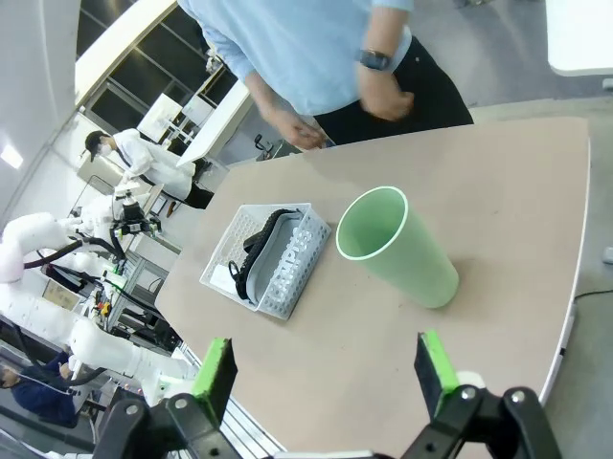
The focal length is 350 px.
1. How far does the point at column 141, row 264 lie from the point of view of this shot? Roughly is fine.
220 cm
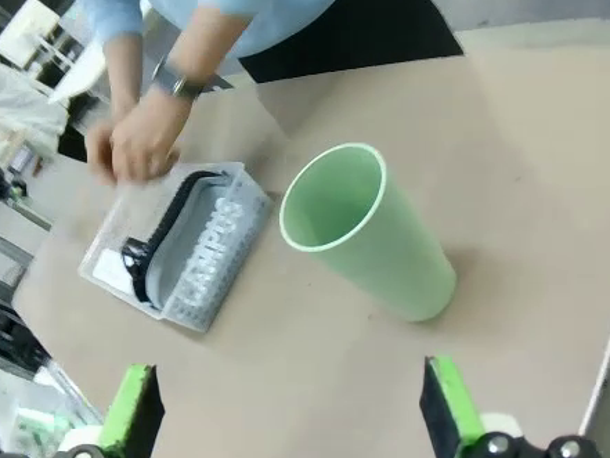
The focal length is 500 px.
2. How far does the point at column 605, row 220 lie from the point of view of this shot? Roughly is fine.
36 cm
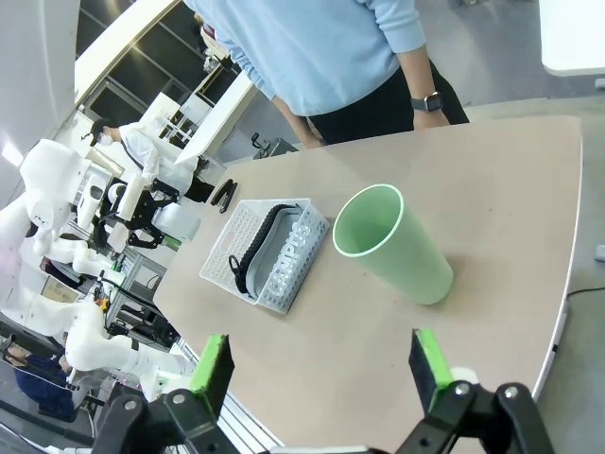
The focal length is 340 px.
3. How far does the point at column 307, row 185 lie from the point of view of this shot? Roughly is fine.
77 cm
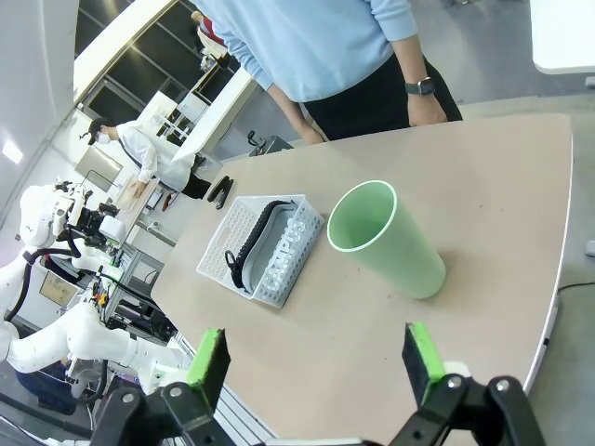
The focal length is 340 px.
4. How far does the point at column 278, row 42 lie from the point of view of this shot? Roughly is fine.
66 cm
